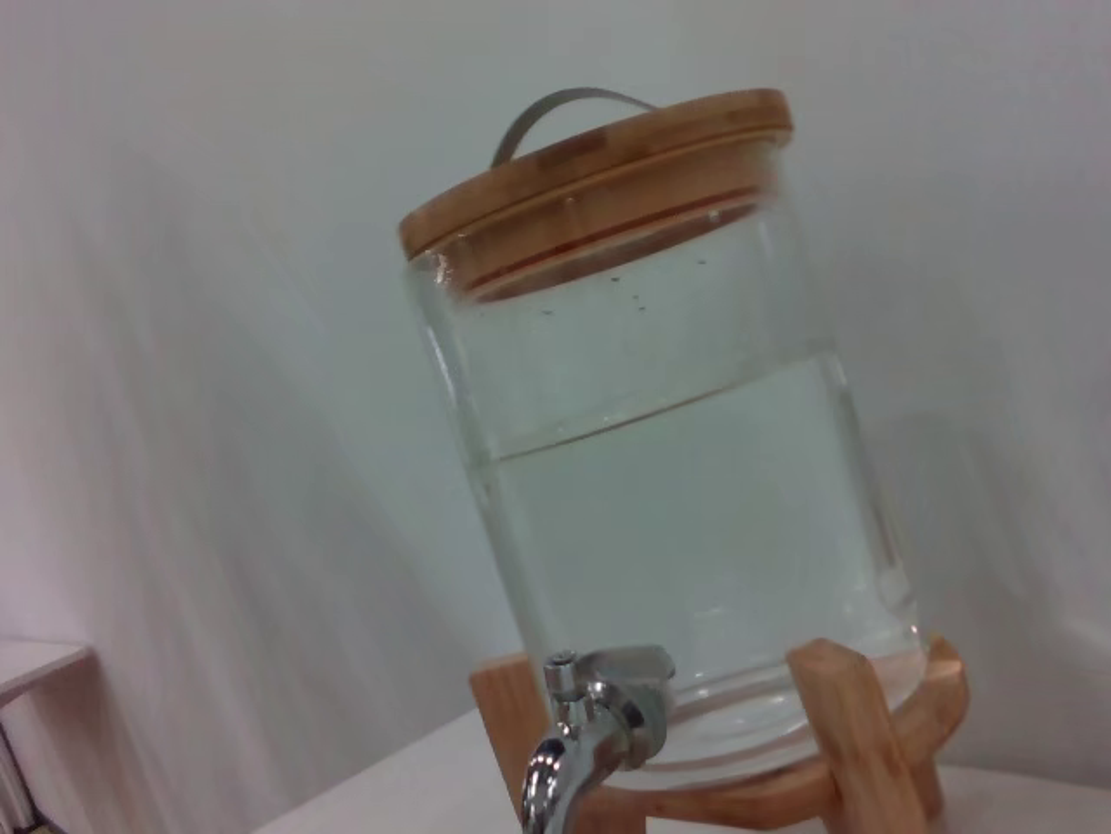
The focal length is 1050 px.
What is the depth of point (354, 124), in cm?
75.0
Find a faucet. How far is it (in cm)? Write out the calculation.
Position in the image: (587, 725)
Edge pixels: (551, 734), (661, 748)
Apparent size = sqrt((661 - 551)^2 + (748 - 734)^2) = 111 px
Actual size ≈ 3.7 cm
Depth = focal length * actual size / apparent size = 1050 * 3.7 / 111 = 35.0 cm
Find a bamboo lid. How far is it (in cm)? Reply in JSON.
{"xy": [598, 176], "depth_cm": 31.9}
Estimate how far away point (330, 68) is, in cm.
74.8
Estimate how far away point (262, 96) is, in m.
0.813
